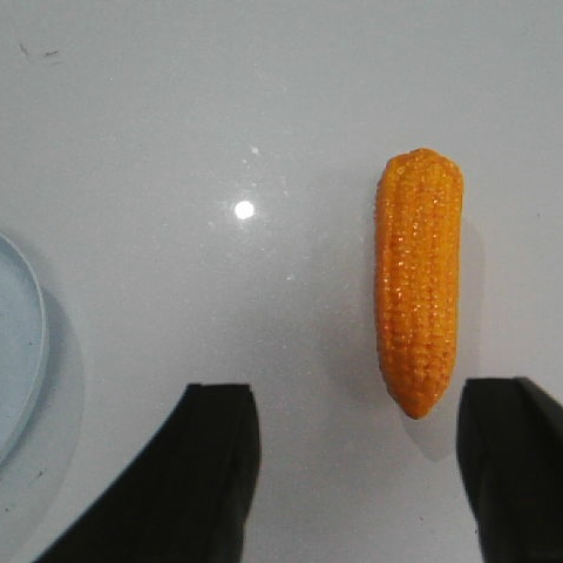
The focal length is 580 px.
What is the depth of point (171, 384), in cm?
30.1
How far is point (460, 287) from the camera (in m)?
0.31
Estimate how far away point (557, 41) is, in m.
0.37
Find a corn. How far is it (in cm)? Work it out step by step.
Position in the image: (420, 188)
Opposite edges: (409, 415), (421, 149)
Size in pixels = √((421 − 409)² + (415 − 149)²) = 266 px
Real size ≈ 13.2 cm
Distance from the camera = focal length × real size ÷ size in pixels = 580 × 13.2 ÷ 266 = 28.8 cm
